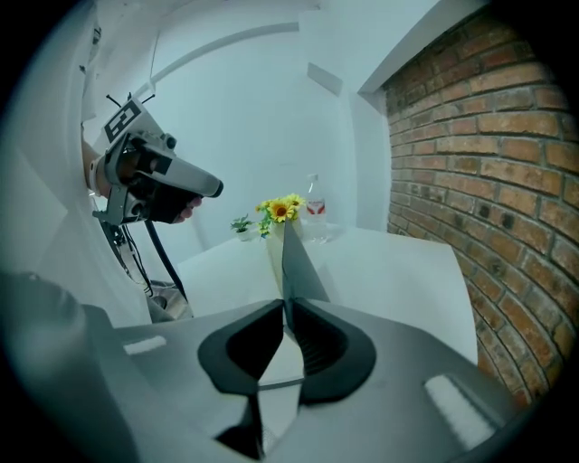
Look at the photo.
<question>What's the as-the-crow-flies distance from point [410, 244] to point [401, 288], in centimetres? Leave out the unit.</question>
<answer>22.0</answer>
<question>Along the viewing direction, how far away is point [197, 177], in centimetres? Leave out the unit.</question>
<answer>12.4</answer>
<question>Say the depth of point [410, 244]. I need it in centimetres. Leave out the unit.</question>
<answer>36.3</answer>
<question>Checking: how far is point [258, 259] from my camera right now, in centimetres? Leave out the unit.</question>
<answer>42.6</answer>
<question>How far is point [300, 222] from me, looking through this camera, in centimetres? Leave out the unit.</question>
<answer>51.5</answer>
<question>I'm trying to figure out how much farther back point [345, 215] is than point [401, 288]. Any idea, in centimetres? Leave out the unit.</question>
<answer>64.9</answer>
